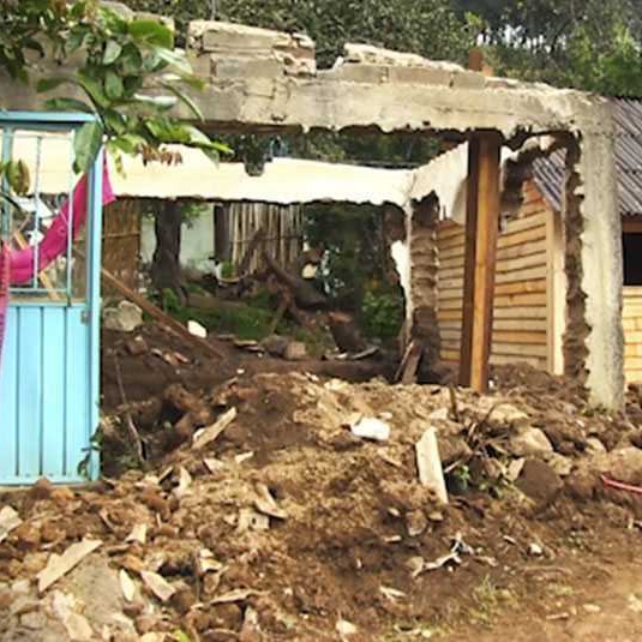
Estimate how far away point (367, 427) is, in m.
6.340
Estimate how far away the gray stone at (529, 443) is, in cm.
669.9
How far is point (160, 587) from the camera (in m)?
4.863
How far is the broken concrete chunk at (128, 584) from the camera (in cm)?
479.3
